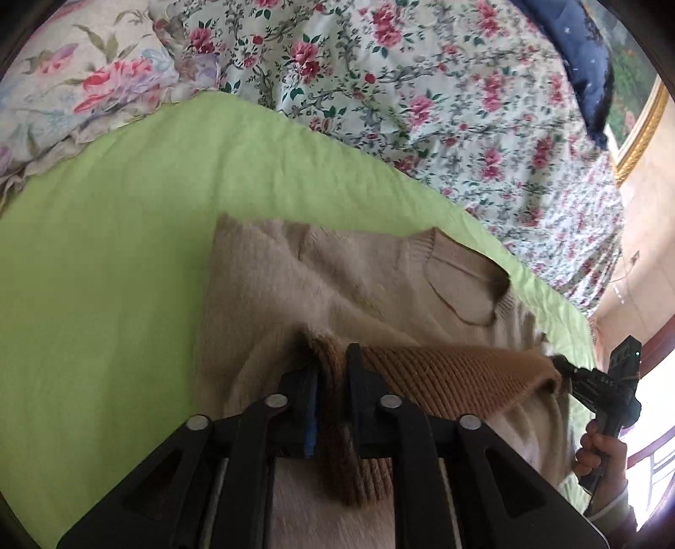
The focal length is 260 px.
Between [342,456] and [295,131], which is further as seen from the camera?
[295,131]

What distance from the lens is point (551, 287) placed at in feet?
1.623

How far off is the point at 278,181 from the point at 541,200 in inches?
16.50

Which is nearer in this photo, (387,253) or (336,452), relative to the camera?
(336,452)

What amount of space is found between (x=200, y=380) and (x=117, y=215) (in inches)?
4.53

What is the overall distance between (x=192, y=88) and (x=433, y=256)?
31.5 cm

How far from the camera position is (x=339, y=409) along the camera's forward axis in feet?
0.317

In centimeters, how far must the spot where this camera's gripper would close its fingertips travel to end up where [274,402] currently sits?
5.8

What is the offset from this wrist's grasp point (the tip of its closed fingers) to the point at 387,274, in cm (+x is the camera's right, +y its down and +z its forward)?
(4.3, -4.3, 6.9)

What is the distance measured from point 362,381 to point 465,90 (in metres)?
0.323

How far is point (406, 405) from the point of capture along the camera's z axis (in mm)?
73

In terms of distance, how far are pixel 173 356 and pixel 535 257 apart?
0.633 m

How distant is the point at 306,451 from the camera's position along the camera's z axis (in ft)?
0.207

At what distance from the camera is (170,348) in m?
0.110

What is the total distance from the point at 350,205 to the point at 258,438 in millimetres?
207

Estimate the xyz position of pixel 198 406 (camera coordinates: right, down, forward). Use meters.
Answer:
(-0.064, 0.058, 0.104)

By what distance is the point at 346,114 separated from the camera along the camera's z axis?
0.266 meters

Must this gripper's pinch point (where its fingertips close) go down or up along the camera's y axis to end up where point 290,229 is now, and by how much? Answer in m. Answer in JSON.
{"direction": "up", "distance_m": 0.071}

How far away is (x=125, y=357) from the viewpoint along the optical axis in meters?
0.095

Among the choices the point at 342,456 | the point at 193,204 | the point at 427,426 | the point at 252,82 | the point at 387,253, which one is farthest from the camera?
the point at 252,82

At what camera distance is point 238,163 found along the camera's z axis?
0.185 meters

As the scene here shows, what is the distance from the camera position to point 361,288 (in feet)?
0.591

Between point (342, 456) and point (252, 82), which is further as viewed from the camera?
point (252, 82)

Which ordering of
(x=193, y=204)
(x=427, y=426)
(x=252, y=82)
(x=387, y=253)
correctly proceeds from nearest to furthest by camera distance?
1. (x=427, y=426)
2. (x=193, y=204)
3. (x=387, y=253)
4. (x=252, y=82)

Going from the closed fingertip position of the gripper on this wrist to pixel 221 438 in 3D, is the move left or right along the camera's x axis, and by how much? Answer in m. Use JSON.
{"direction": "left", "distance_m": 0.033}

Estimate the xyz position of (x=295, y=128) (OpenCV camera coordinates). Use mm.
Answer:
(-39, -169, 246)

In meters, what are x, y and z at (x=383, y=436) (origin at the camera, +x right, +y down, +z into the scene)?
(0.015, 0.044, 0.065)
